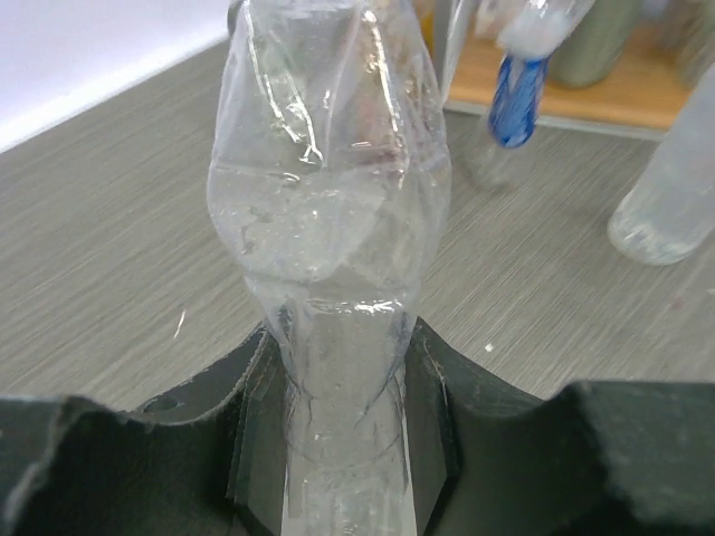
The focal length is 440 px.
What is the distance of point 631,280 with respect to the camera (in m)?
0.338

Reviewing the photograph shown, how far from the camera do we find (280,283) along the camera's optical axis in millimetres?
87

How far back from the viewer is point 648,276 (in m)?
0.340

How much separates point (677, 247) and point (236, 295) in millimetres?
349

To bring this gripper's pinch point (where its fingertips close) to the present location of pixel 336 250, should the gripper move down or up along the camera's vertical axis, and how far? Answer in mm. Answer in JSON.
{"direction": "up", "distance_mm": 22}

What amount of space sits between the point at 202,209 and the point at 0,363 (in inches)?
7.88

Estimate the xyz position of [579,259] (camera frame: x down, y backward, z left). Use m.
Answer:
(-0.009, -0.352, -0.178)

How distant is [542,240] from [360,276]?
0.318 meters

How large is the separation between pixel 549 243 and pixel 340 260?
32.1cm

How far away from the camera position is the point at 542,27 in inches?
10.71

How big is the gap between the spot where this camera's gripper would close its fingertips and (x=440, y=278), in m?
0.214

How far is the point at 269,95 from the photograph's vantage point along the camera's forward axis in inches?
3.38

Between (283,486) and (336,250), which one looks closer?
(336,250)

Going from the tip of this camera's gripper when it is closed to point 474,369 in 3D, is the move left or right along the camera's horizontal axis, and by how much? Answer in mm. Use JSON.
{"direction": "right", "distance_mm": 28}

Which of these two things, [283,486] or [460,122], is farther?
[460,122]

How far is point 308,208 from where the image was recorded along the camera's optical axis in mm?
86

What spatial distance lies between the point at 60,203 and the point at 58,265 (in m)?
0.078

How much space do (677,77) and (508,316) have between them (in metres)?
0.335

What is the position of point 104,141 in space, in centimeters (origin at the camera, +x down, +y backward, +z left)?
(-14.1, -47.5, 27.8)

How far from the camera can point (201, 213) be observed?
1.337ft

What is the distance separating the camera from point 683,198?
0.296 meters

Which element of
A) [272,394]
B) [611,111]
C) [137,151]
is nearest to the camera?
[272,394]

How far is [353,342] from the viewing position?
0.092 metres

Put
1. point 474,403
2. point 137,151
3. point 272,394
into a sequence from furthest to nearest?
point 137,151 → point 272,394 → point 474,403

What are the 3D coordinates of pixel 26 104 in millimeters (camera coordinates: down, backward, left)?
(-192, -501, 384)

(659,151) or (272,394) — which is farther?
(659,151)

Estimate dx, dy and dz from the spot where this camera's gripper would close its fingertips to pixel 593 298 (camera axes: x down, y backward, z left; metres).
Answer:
(0.003, -0.184, -0.183)
